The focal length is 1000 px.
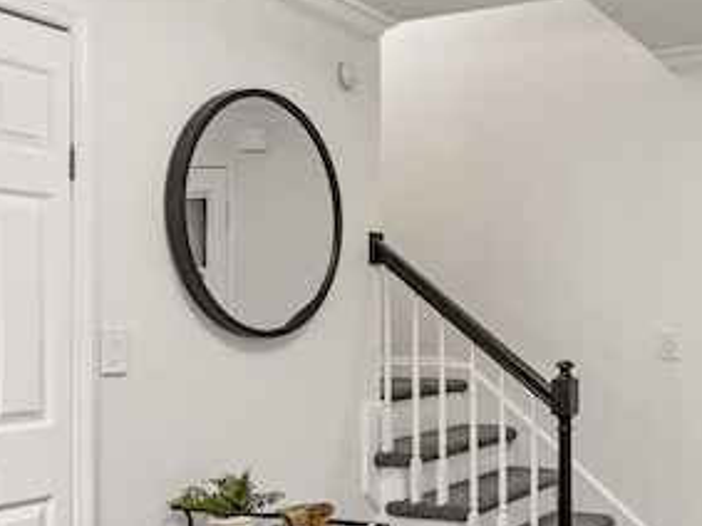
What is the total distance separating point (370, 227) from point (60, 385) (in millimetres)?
1476

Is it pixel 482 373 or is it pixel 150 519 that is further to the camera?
pixel 482 373

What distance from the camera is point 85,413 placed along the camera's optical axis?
2.71m

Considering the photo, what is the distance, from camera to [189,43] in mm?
3095

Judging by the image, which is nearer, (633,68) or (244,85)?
(244,85)

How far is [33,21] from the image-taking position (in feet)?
8.72

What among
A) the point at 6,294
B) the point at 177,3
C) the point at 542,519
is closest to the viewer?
the point at 6,294

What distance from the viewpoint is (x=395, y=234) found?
190 inches

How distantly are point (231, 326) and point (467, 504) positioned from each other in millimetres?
1199

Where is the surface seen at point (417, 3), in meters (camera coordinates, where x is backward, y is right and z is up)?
(-3.64, 0.25, 0.92)

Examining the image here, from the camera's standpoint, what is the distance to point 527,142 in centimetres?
447

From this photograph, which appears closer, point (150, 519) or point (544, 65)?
point (150, 519)

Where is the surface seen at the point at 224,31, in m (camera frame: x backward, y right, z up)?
(-3.22, -0.37, 0.71)

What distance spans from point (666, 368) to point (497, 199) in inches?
42.8

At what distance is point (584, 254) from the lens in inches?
170

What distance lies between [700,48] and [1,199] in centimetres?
274

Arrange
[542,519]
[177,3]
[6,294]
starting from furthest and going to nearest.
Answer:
[542,519], [177,3], [6,294]

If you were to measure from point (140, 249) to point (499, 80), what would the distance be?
2.22m

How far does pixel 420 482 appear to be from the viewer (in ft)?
12.3

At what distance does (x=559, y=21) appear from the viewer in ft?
14.4

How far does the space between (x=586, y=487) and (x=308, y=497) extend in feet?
4.67

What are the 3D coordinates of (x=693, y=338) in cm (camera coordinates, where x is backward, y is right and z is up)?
(-402, 142, -31)

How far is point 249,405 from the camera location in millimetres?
3247
